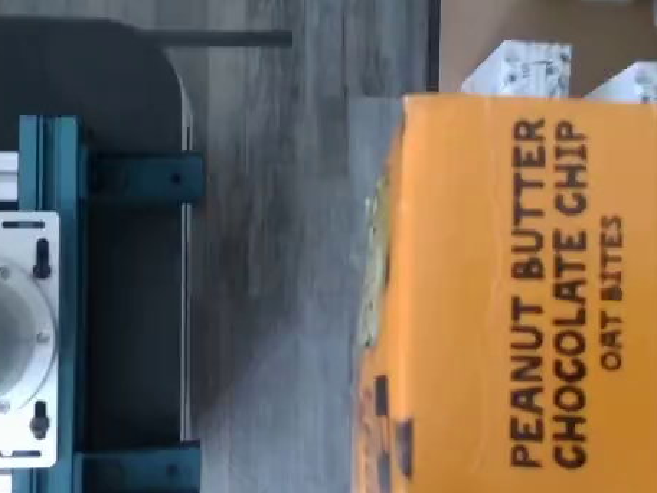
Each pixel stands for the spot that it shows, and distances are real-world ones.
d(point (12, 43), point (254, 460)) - 56.1 cm
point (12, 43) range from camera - 71.6 cm
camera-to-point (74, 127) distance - 65.7 cm
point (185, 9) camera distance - 106.5 cm
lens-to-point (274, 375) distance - 104.9 cm
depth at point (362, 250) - 106.2 cm
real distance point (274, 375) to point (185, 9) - 46.1 cm
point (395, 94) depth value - 107.9 cm
